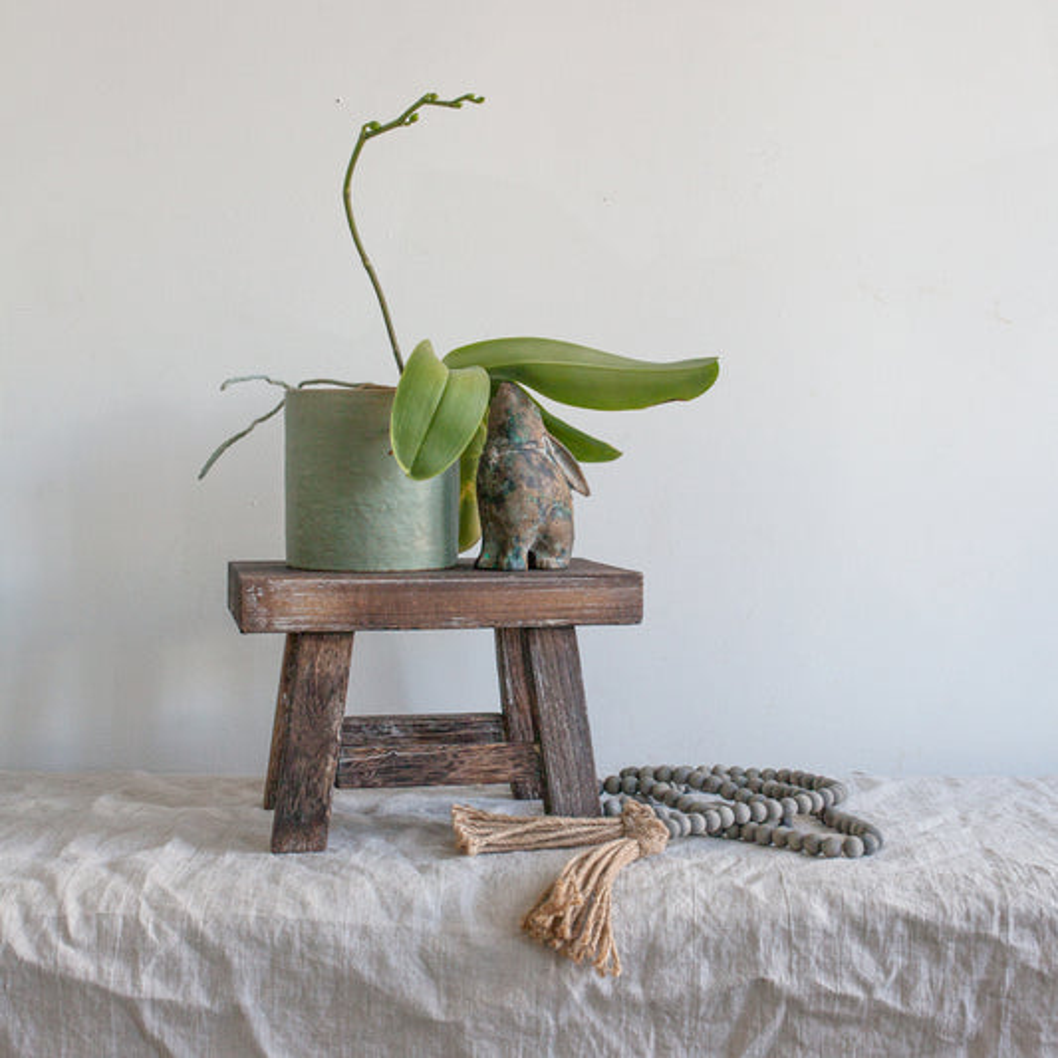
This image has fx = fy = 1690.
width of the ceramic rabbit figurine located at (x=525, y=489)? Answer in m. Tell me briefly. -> Around 0.08 m, I'd say.
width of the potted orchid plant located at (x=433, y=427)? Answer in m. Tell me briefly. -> Around 0.33 m, I'd say.
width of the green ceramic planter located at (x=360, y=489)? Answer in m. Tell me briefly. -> Around 0.14 m, I'd say.
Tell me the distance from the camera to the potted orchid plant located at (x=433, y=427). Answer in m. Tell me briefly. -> Estimated at 1.15 m.
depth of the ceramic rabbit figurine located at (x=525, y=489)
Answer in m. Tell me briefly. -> Maybe 1.23 m.
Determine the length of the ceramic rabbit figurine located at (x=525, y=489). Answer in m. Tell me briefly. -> Roughly 0.13 m at its longest.
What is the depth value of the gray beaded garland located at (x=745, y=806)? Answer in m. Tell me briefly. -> Depth: 1.25 m.
